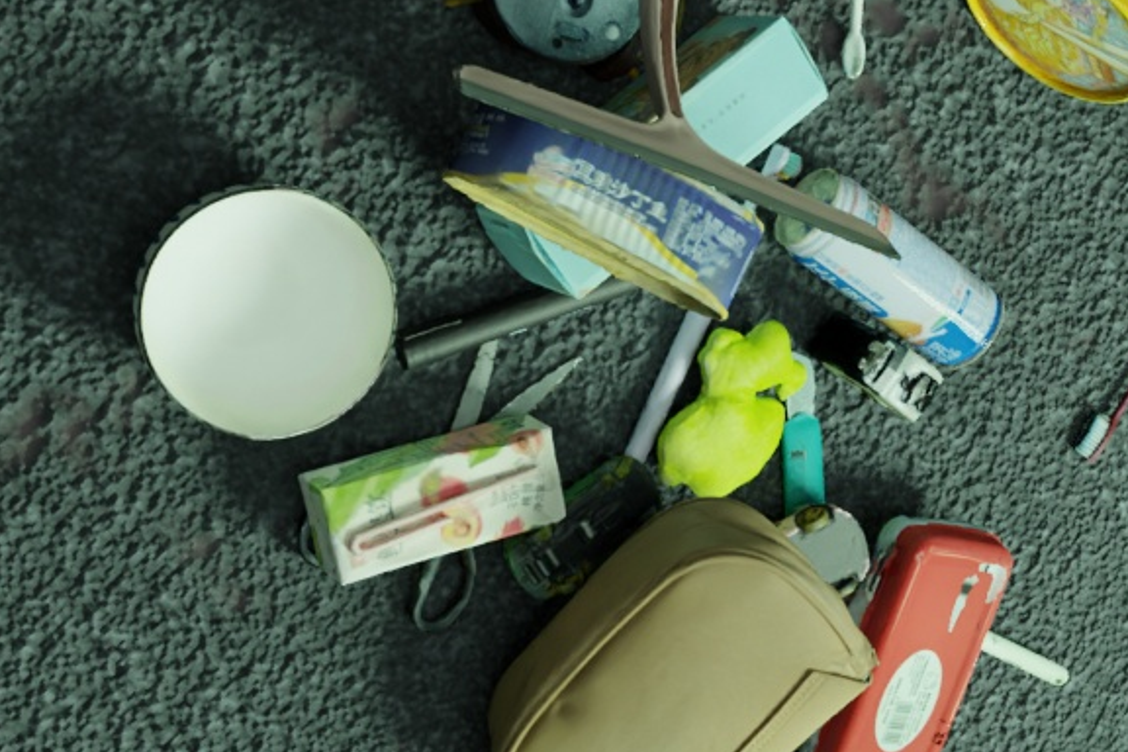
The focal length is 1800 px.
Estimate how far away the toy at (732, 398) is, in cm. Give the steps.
Opposite edges: (776, 321), (693, 496)
Actual size ≈ 10.6 cm
Size in pixels = sqrt((776 - 693)^2 + (496 - 321)^2) = 194 px
Depth = focal length * actual size / size in pixels = 1800 * 10.6 / 194 = 98.4 cm
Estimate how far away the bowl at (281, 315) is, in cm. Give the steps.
Opposite edges: (135, 314), (397, 314)
Actual size ≈ 12.1 cm
Size in pixels = 397 - 135 = 262 px
Depth = focal length * actual size / size in pixels = 1800 * 12.1 / 262 = 83.1 cm
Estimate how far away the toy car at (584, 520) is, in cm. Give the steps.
Opposite edges: (520, 586), (651, 468)
Actual size ≈ 9.4 cm
Size in pixels = sqrt((651 - 520)^2 + (586 - 468)^2) = 176 px
Depth = focal length * actual size / size in pixels = 1800 * 9.4 / 176 = 96.1 cm
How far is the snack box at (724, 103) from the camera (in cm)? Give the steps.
Opposite edges: (510, 268), (799, 33)
Actual size ≈ 18.7 cm
Size in pixels = sqrt((799 - 510)^2 + (268 - 33)^2) = 372 px
Depth = focal length * actual size / size in pixels = 1800 * 18.7 / 372 = 90.5 cm
